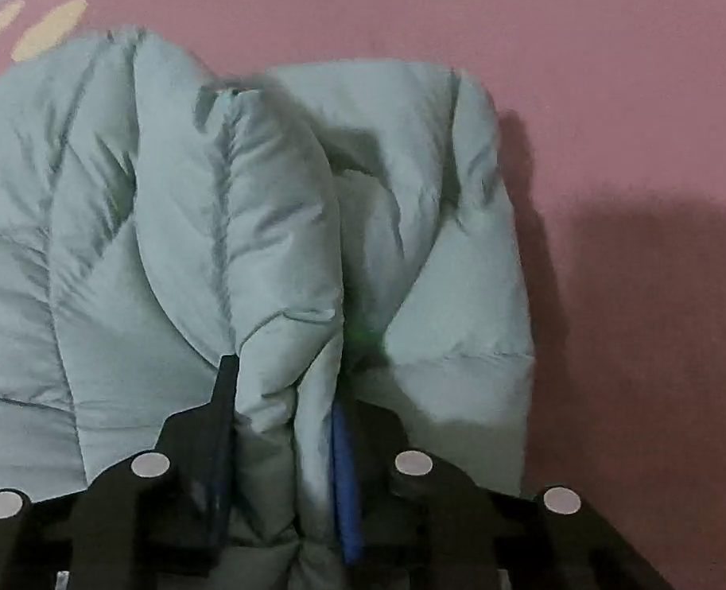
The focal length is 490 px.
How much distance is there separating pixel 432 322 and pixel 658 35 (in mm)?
217

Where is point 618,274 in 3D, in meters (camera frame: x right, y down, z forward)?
(0.092, -0.005, 0.158)

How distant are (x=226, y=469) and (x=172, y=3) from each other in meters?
0.38

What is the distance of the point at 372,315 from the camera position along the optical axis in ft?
0.40

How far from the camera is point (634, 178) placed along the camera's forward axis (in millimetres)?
171

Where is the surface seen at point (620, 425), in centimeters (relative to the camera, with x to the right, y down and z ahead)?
(8.3, 4.2, 13.7)

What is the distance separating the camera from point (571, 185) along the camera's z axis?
176 millimetres

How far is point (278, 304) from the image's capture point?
0.11 meters

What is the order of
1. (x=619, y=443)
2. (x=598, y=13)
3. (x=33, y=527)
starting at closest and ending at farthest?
(x=33, y=527)
(x=619, y=443)
(x=598, y=13)

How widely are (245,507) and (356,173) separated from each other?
88mm

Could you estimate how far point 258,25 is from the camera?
272mm

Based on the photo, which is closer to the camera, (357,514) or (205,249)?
(357,514)

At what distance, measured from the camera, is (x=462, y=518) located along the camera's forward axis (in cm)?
6.9

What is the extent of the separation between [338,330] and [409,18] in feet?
0.69

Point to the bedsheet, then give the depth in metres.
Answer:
[675, 76], 0.187 metres

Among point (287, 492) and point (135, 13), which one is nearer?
point (287, 492)

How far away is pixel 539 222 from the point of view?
173mm

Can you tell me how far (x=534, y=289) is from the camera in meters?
0.16

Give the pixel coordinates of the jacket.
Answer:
[23, 260]
